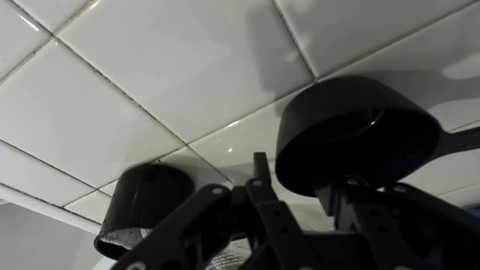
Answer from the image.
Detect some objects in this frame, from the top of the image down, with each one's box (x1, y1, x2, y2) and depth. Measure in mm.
1. black saucepan: [275, 77, 480, 196]; 208 mm
2. black cup: [94, 164, 195, 260]; 219 mm

